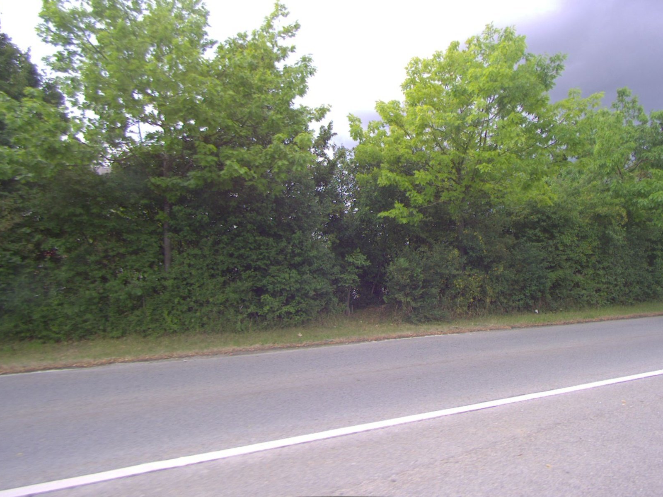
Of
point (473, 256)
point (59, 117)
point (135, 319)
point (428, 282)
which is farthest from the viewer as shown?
point (473, 256)

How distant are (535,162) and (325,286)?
20.0 feet

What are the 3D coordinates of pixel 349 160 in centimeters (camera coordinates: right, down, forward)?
(67, -308, 1494)

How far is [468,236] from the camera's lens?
1239 centimetres

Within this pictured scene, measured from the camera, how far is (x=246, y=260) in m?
10.1

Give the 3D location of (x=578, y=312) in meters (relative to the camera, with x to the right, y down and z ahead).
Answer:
(7.18, 1.80, 11.62)

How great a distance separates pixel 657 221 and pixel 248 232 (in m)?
14.7

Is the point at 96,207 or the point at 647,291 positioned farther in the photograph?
the point at 647,291

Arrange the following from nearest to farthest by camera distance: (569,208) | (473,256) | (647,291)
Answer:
(473,256) < (569,208) < (647,291)

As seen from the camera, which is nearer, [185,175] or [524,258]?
[185,175]

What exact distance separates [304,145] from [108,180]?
4.14 metres

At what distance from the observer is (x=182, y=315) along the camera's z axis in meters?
9.16

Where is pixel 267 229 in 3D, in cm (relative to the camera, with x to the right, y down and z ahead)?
(-159, -45, 1020)

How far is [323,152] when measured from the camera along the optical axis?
1218 centimetres

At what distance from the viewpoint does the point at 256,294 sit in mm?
9926

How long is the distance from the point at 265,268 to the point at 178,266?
75.7 inches

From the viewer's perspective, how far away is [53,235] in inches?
338

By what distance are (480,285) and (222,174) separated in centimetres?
840

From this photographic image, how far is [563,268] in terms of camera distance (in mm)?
14006

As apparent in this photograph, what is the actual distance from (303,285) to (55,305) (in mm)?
5225

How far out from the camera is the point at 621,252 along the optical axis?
50.8ft

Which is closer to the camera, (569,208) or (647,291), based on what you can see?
(569,208)

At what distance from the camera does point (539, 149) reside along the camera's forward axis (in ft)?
32.9
